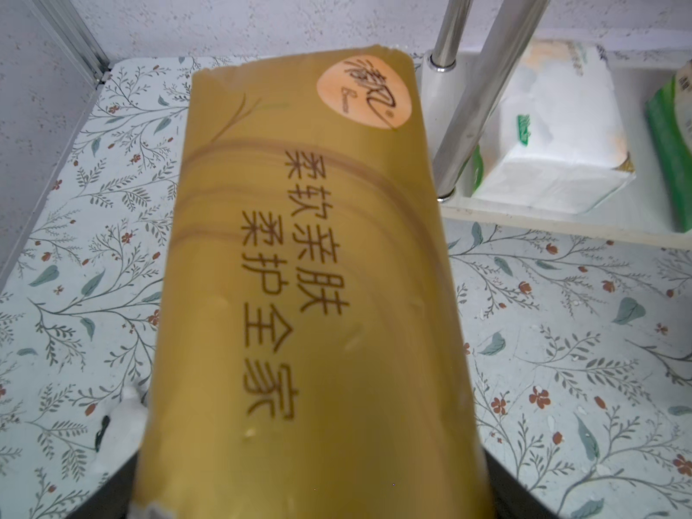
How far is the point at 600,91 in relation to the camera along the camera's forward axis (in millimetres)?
224

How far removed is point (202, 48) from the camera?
44.7cm

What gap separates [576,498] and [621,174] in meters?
0.22

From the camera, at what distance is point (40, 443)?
0.24m

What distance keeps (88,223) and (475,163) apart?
1.391 feet

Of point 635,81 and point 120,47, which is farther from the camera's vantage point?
point 120,47

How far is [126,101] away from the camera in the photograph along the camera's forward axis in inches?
15.61

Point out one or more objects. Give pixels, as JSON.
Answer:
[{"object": "shiny gold tissue pack", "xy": [305, 270]}]

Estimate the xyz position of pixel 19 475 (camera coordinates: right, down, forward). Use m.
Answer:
(-0.287, 0.179, 0.228)

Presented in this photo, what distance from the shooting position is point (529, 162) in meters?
0.21

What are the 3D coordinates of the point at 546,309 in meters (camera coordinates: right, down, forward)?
(0.188, 0.044, 0.294)

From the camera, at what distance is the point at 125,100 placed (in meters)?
0.40

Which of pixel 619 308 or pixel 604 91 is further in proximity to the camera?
pixel 619 308

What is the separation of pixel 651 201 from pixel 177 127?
1.672 ft

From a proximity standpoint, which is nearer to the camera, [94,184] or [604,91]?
[604,91]

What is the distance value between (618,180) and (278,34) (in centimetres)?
45.1

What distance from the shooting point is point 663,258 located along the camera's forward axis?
31.4 centimetres

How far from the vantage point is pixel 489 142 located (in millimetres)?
233
